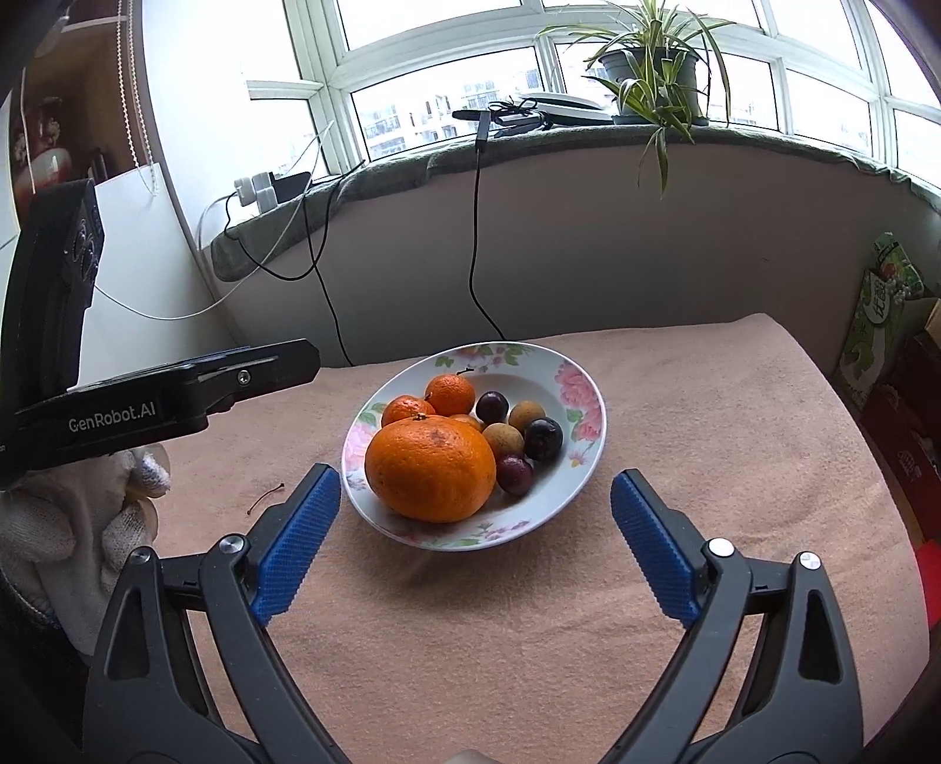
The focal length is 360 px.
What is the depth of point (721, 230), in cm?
37.1
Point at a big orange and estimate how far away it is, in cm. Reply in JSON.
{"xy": [433, 471], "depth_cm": 16.9}
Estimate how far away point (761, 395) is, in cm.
21.8
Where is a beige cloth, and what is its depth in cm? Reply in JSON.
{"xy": [521, 651], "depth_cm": 13.5}
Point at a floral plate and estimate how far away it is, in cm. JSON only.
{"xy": [524, 372], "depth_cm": 27.7}
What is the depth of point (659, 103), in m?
0.235
